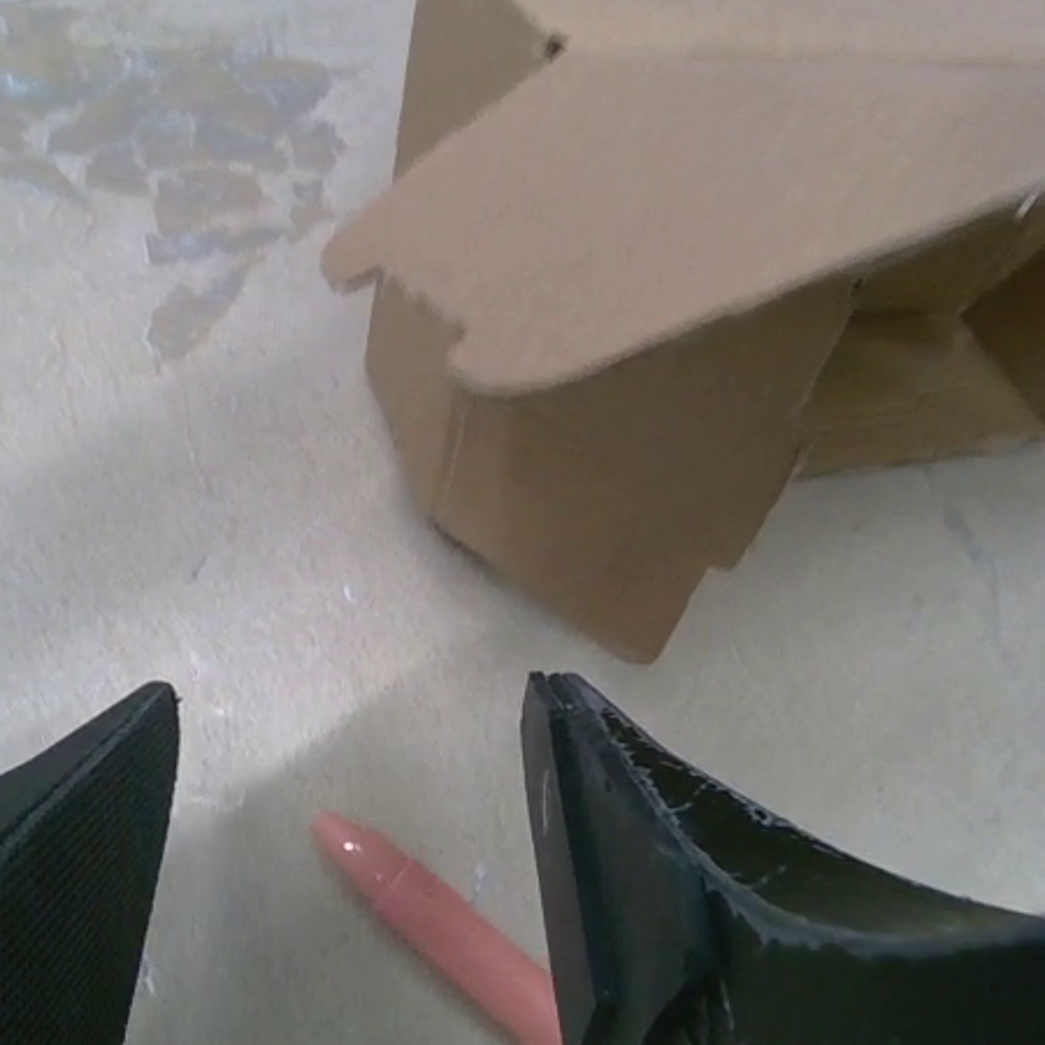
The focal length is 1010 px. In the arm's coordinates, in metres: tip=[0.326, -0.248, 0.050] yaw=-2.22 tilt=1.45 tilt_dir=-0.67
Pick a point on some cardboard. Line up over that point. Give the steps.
Cardboard: pixel (823, 217)
Spot straight below the gripper: (365, 690)
Gap right in the image ≈ 0.020 m
Gap up in the image ≈ -0.005 m (measured parallel to the ground, though from here the point appears above the landing spot)
Image right, in the arm's axes = (cos(yaw), sin(yaw)) = (cos(-2.22), sin(-2.22)) = (-0.605, -0.797)
Image up, in the arm's axes = (-sin(yaw), cos(yaw)) = (0.797, -0.605)
Move = gap right × image right + gap up × image up = 0.020 × (-0.605, -0.797) + (-0.005) × (0.797, -0.605) = (-0.016, -0.013) m
Target = tip + move = (0.326, -0.248) + (-0.016, -0.013) = (0.310, -0.261) m
Distance to move = √((-0.016)² + (-0.013)²) = 0.021 m
Lined up before moving (within 0.02 m)? 0.021 ≥ 0.02, so no
